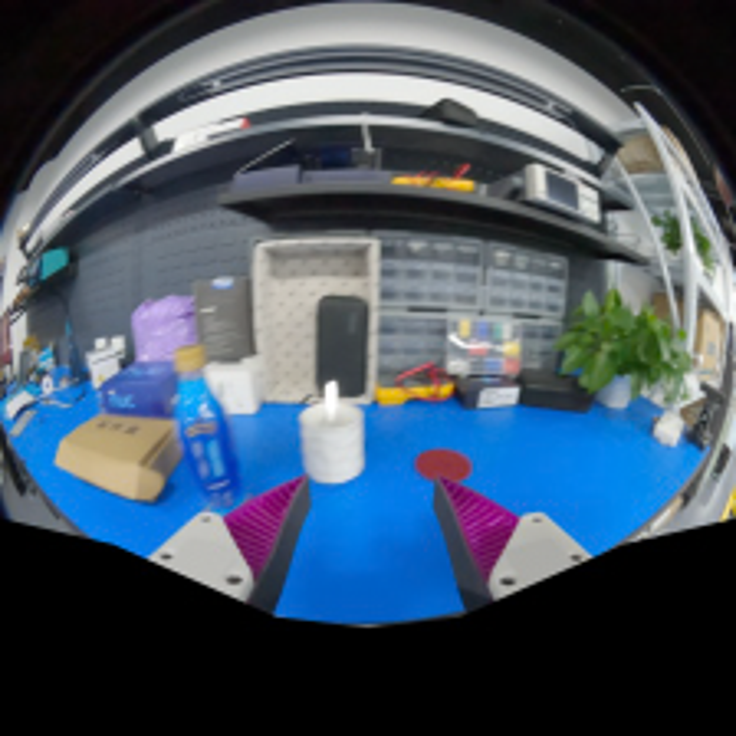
Question: Range to the white bottle at (330, 438)? Roughly is fine.
Answer: 36 cm

Question: Camera distance of the blue tabletop at (593, 494)? Roughly is fine.
Answer: 29 cm

Question: distance from camera to the blue bottle at (205, 435)? Roughly is fine.
Answer: 25 cm

Question: Estimate, in the real 3D scene, the distance from the spot at pixel (550, 428) to the white bottle at (330, 438). Roughly is fine.
Answer: 45 cm

Question: what is distance of the red disc at (445, 468) to the camera
Roughly is fine.
Answer: 41 cm

Question: What's the as-the-crow-flies distance from the blue bottle at (205, 435) to the blue tabletop at (593, 494)? Roughly is fine.
Answer: 52 cm

